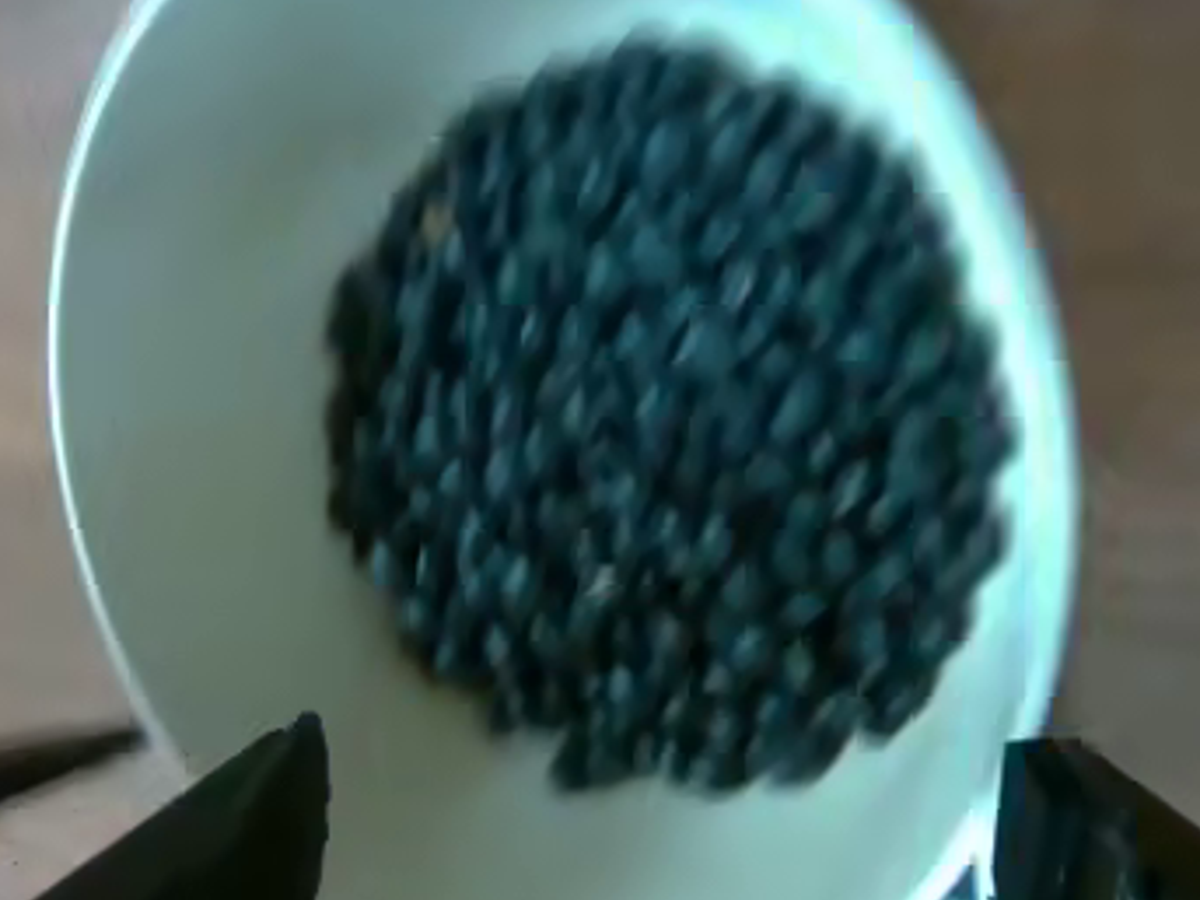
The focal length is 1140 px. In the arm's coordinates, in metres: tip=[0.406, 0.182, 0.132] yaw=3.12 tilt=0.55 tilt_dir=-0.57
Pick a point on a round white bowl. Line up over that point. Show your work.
Round white bowl: pixel (236, 236)
Spot straight below the gripper: (952, 525)
Offset right in the picture ≈ -0.136 m
Offset up in the picture ≈ 0.042 m
Picture right, in the arm's axes = (cos(yaw), sin(yaw)) = (cos(3.12), sin(3.12)) = (-1.000, 0.022)
Picture up, in the arm's axes = (-sin(yaw), cos(yaw)) = (-0.022, -1.000)
Move = offset right × picture right + offset up × picture up = -0.136 × (-1.000, 0.022) + 0.042 × (-0.022, -1.000) = (0.135, -0.045) m
New position = tip + move = (0.406, 0.182) + (0.135, -0.045) = (0.541, 0.137) m
Length of the move = √(0.135² + (-0.045)²) = 0.142 m
Lined up already (within 0.02 m)? 0.142 ≥ 0.02, so no
